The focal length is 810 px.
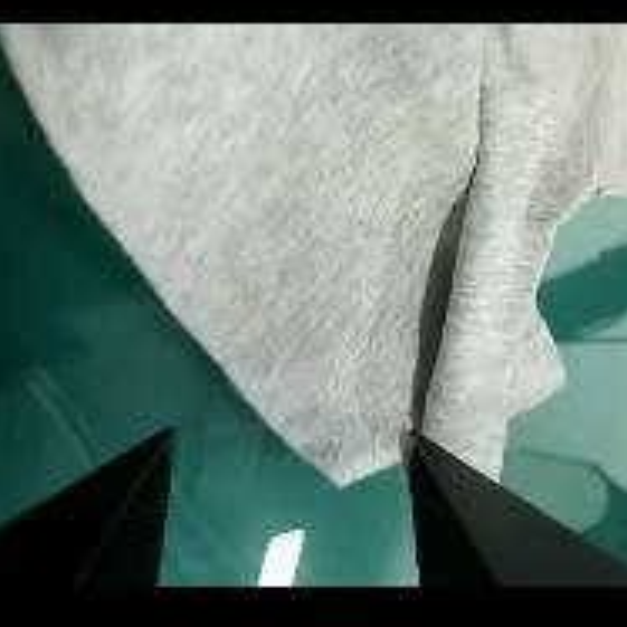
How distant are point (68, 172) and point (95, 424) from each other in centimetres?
6.1

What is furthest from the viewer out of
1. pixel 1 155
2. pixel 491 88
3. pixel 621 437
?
pixel 621 437

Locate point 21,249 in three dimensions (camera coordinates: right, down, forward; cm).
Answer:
(-5.9, -1.3, 16.2)

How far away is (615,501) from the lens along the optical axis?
36.7cm

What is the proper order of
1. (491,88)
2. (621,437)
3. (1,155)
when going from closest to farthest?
(1,155)
(491,88)
(621,437)

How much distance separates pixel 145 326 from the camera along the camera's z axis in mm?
186

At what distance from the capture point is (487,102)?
0.22m

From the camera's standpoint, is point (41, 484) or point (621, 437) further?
point (621, 437)

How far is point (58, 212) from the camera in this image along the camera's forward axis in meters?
0.16

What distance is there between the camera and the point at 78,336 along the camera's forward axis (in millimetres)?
177

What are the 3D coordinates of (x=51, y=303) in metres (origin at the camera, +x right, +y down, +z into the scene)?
(-0.056, -0.002, 0.170)

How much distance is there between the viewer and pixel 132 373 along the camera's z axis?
18.9cm

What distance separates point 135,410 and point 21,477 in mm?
30

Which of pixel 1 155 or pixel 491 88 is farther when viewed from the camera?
pixel 491 88

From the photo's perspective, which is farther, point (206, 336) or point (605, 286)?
point (605, 286)

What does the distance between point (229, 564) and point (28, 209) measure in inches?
4.90

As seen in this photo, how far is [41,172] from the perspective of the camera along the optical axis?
0.16 metres

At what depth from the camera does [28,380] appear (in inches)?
6.83

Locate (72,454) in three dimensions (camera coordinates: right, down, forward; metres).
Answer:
(-0.057, 0.033, 0.187)

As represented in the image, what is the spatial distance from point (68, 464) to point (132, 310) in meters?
0.04

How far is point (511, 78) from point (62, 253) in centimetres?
12.8

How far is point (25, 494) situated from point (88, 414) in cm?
2.4

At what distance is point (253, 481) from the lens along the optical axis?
227 mm
